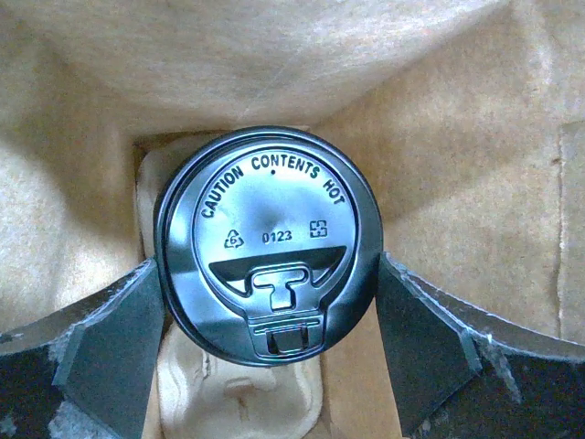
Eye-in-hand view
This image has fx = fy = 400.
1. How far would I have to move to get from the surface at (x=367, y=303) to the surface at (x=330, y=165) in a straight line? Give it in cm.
Approximately 4.2 cm.
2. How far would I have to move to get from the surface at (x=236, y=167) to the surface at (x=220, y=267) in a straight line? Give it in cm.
Approximately 3.0 cm.
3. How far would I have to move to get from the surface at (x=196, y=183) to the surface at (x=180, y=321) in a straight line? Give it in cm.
Approximately 4.1 cm.
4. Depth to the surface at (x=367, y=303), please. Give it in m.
0.114 m from the camera.
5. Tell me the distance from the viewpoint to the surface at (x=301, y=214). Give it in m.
About 0.119 m.
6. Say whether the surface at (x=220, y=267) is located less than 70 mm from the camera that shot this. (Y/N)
N
